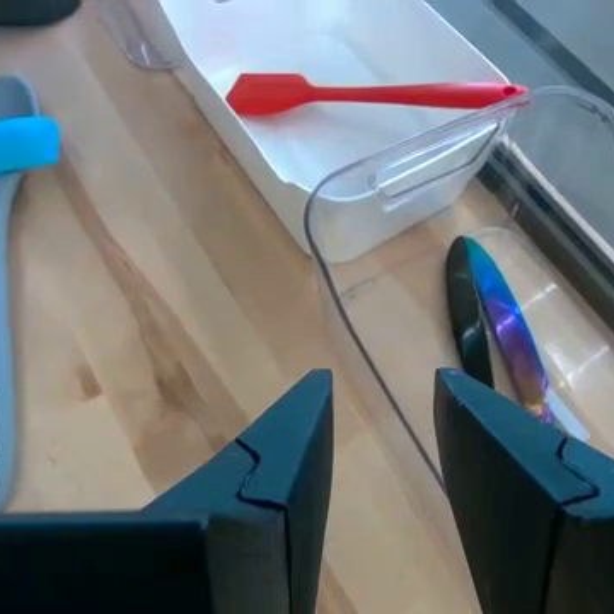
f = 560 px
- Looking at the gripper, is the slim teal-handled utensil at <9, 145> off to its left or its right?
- Left
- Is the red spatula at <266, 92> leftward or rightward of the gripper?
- Left
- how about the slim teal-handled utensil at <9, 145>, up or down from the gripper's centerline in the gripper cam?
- Up
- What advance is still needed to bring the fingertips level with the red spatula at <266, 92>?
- 29.8 centimeters
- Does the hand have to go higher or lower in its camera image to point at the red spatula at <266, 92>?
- Up
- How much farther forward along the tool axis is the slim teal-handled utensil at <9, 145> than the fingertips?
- 24.7 centimeters
